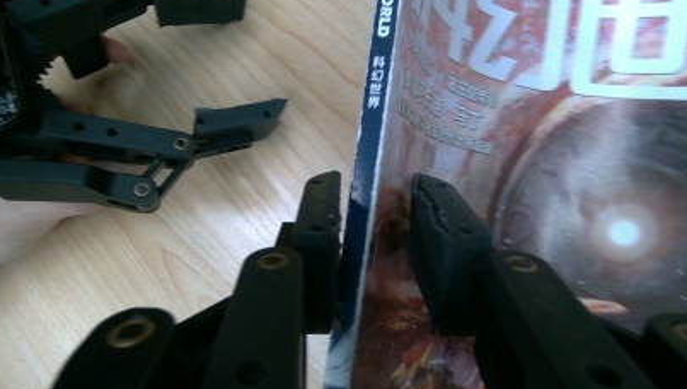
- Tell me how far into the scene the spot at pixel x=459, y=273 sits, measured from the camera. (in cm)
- Depth: 7.4 centimetres.
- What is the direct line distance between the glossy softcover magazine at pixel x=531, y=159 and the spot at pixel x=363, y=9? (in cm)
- Best guess: 9.9 centimetres.
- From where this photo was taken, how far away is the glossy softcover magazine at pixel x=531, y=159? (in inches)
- About 5.8 inches from the camera.
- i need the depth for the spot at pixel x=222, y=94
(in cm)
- That's 18.6 centimetres.
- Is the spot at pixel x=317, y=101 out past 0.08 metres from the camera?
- yes
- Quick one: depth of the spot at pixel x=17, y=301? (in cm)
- The camera is 21.2 centimetres from the spot at pixel x=17, y=301.
